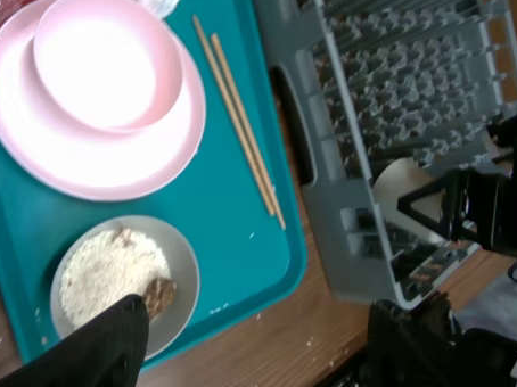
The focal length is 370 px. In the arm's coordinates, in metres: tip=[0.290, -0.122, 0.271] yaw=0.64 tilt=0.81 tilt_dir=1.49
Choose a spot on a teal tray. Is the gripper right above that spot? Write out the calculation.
Teal tray: at (34, 220)
Going straight down, the gripper lands at: (79, 250)
Gap right in the picture ≈ -0.034 m
Gap up in the picture ≈ 0.026 m
Picture right, in the arm's axes = (cos(yaw), sin(yaw)) = (cos(0.64), sin(0.64)) = (0.802, 0.597)
Picture up, in the arm's axes = (-sin(yaw), cos(yaw)) = (-0.597, 0.802)
Move = gap right × picture right + gap up × picture up = -0.034 × (0.802, 0.597) + 0.026 × (-0.597, 0.802) = (-0.043, 0.001) m
Goal = tip + move = (0.290, -0.122) + (-0.043, 0.001) = (0.247, -0.121) m
Distance to move = √((-0.043)² + 0.001²) = 0.043 m
Lined up (within 0.02 m)? 0.043 ≥ 0.02, so no
